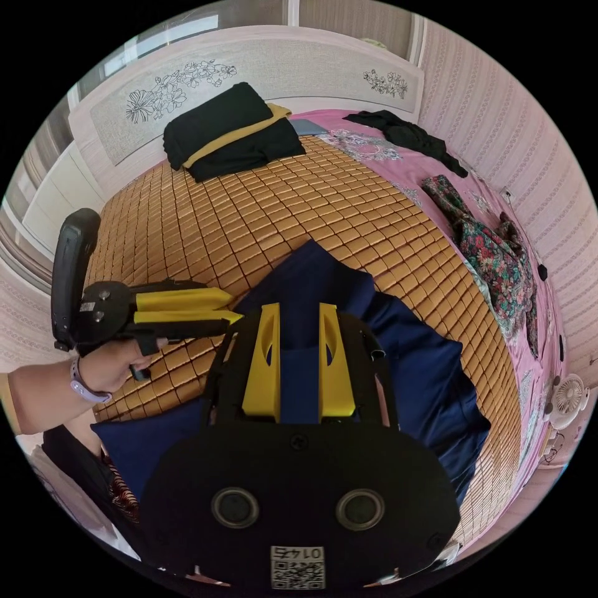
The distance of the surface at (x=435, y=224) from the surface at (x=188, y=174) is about sixty-seven centimetres.
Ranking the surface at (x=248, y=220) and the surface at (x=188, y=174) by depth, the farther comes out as the surface at (x=188, y=174).
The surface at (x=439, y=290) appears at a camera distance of twenty-five centimetres.
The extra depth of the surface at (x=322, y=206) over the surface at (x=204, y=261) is five centimetres.
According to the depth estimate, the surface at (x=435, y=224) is thirty-one centimetres from the camera.
